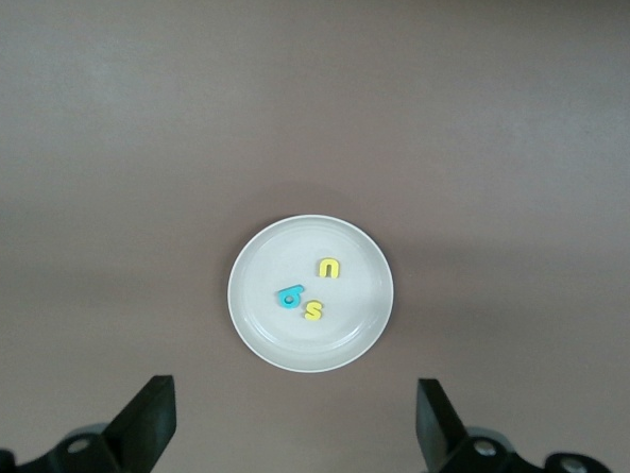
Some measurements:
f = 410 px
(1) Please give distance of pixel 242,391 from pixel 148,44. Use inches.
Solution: 17.0 in
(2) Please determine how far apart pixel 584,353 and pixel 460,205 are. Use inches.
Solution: 10.9 in
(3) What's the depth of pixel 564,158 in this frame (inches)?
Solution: 19.5 in
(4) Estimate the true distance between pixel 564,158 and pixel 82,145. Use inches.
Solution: 22.6 in
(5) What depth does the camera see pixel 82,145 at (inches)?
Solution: 18.6 in
